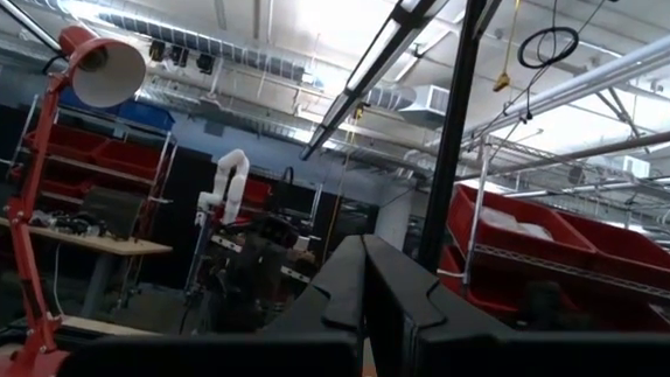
Pixel (527, 8) is at a depth of 2.4 m.
The estimated depth of pixel (632, 209) from the camera is 3.9 m.
Along the camera's viewing axis, pixel (258, 165) is 4.6 m out.
Looking at pixel (592, 54) and pixel (126, 32), what sits nearer the lens is pixel (592, 54).
